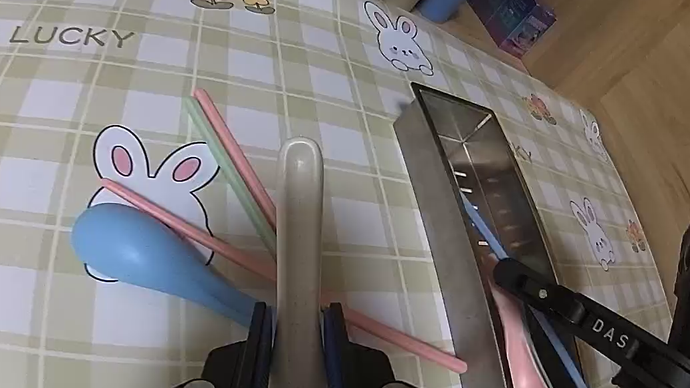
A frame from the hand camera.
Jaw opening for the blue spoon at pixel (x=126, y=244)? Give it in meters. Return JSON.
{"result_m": 0.027}
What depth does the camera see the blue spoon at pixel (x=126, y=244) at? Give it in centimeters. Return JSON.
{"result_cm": 17.2}
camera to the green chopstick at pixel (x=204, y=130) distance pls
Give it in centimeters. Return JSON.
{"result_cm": 24.0}
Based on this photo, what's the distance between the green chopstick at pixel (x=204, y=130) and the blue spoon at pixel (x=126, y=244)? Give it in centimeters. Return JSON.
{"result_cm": 9.5}
